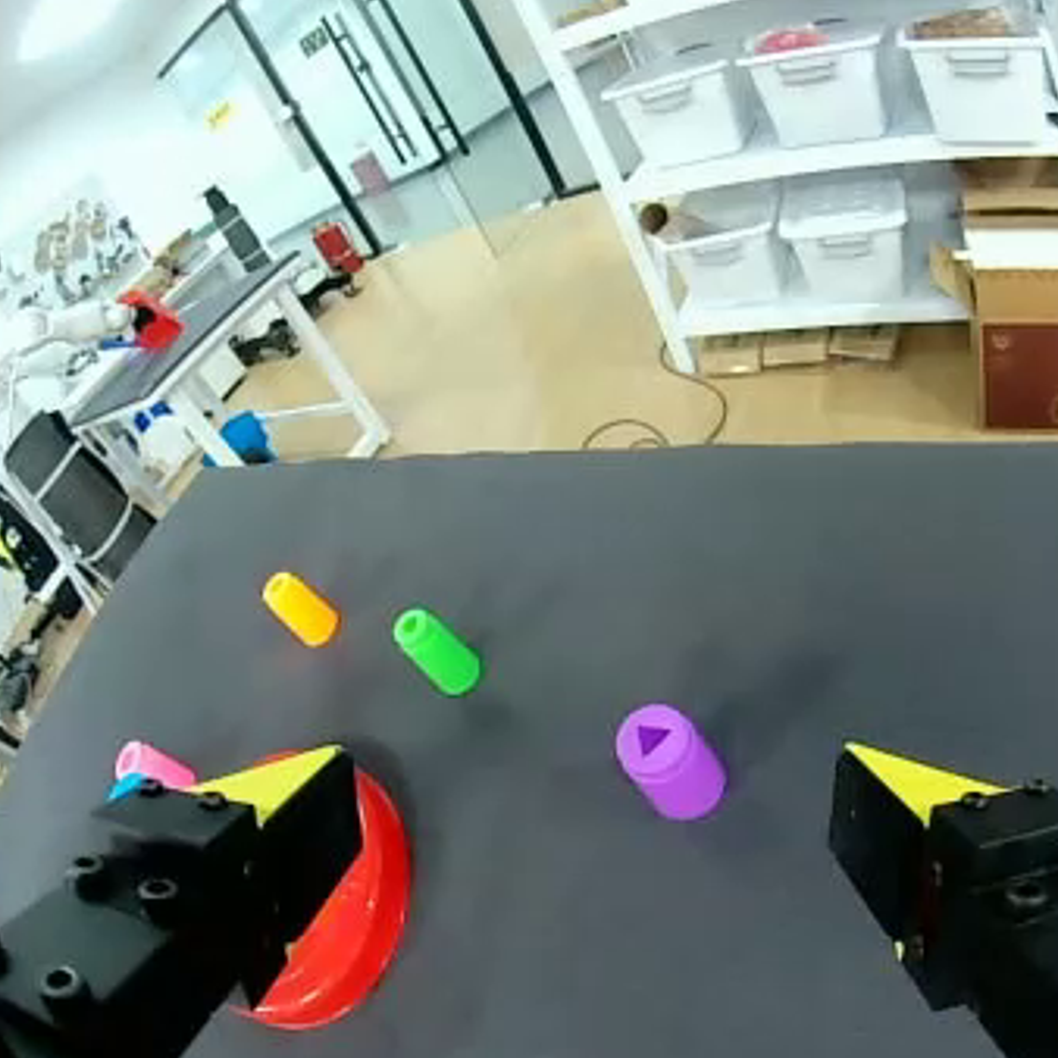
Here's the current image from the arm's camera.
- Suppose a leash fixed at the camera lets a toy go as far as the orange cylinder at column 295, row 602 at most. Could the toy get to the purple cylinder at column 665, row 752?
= yes
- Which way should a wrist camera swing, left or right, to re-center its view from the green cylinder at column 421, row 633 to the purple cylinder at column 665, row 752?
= right
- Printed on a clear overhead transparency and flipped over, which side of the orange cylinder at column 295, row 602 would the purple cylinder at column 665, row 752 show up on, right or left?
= left
